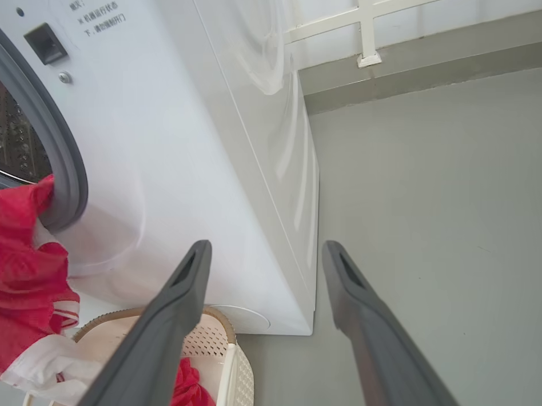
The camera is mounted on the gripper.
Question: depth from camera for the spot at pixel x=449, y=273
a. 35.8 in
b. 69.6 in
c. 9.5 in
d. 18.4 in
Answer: d. 18.4 in

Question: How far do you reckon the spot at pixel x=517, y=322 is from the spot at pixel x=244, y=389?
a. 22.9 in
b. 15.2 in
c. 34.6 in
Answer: b. 15.2 in

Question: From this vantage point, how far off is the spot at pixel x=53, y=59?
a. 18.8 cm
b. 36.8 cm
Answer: a. 18.8 cm

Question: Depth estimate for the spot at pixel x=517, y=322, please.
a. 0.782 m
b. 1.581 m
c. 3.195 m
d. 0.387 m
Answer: d. 0.387 m

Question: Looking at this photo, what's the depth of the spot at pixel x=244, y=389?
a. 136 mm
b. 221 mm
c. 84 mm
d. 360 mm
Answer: d. 360 mm

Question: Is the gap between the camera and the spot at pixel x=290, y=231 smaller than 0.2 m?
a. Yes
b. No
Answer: b. No

